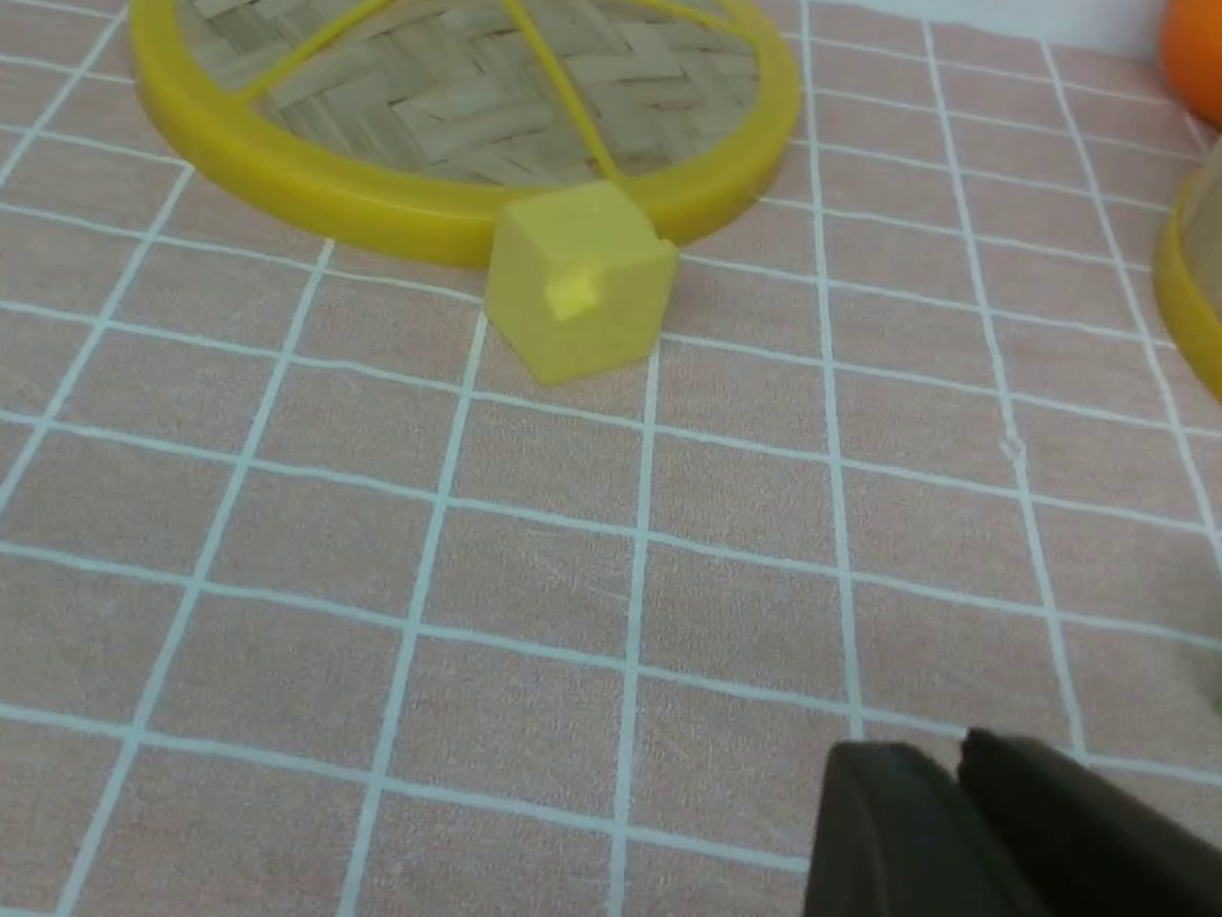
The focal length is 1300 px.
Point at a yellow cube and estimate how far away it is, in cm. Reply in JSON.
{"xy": [584, 267], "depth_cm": 34.5}
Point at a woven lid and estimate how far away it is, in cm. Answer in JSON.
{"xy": [423, 97], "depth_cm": 42.8}
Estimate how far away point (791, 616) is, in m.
0.325
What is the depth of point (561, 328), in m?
0.355
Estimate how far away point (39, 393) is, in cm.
33.8
